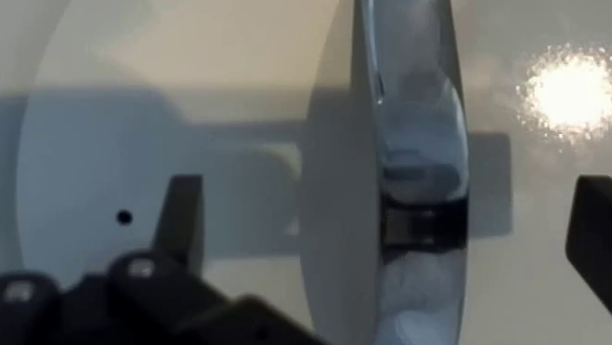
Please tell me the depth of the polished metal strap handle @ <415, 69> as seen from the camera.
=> 16.9 cm
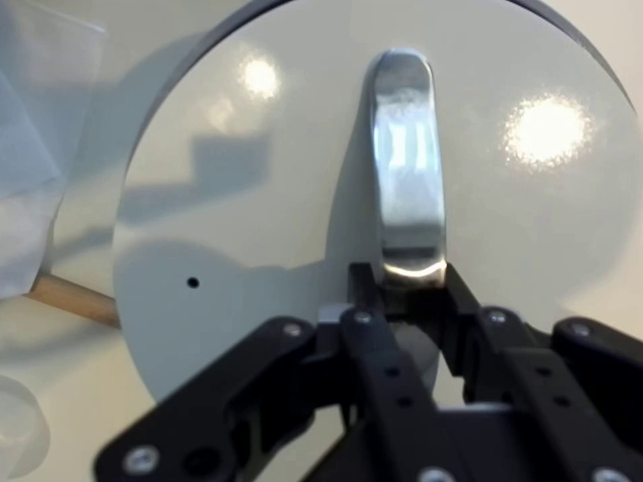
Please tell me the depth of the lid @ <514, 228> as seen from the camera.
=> 18.7 cm
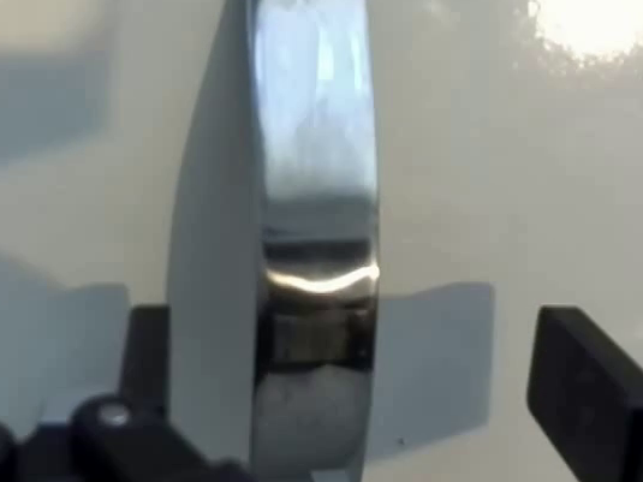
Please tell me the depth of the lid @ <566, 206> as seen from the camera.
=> 18.7 cm
